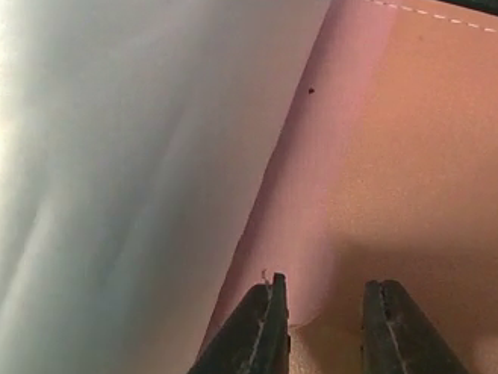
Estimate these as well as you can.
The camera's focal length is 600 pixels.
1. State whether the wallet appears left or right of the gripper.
Left
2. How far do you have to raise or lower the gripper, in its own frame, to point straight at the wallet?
Up 34 mm
